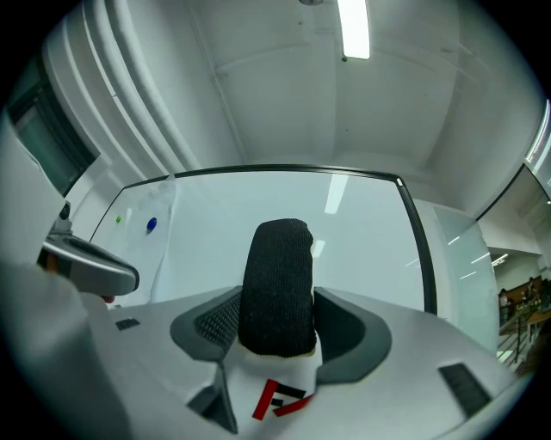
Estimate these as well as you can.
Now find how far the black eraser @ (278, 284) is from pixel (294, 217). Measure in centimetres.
Best guess: 9.5 cm.

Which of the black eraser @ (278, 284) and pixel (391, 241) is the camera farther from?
I'd go with pixel (391, 241).

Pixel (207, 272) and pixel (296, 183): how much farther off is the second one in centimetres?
Close to 6.4 cm.

